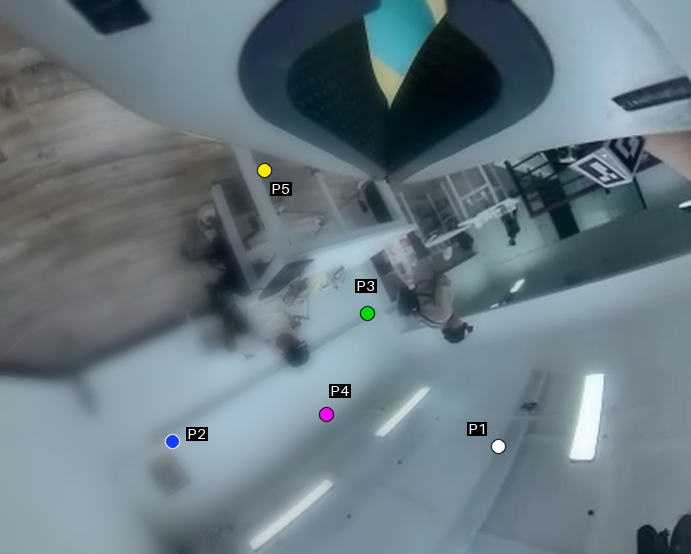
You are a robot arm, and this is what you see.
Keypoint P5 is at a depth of 1.77 m.
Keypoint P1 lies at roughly 2.55 m from the camera.
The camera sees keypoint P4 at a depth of 4.76 m.
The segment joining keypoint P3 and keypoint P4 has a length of 2.57 m.
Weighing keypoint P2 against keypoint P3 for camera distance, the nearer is keypoint P2.
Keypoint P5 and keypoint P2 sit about 4.31 m from each other.
